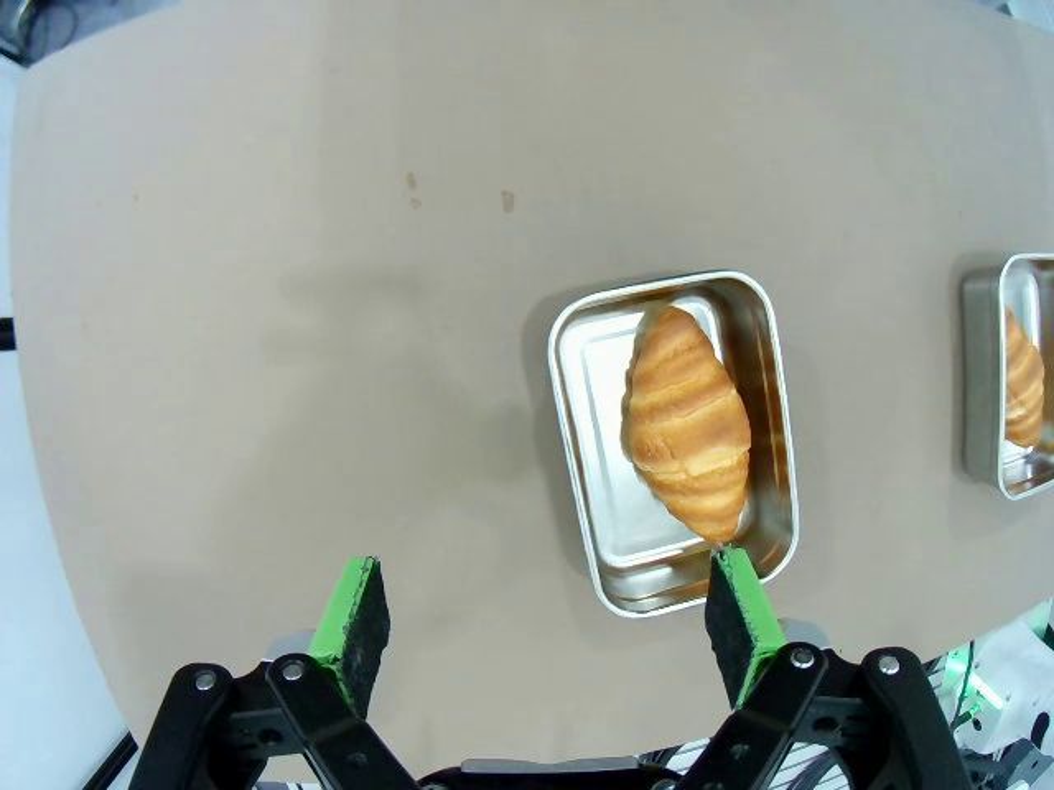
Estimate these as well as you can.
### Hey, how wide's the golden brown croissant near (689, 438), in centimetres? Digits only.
6.9

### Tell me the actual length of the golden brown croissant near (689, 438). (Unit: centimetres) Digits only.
12.4

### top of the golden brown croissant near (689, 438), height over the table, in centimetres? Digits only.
5.0

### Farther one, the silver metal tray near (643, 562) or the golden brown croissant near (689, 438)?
silver metal tray

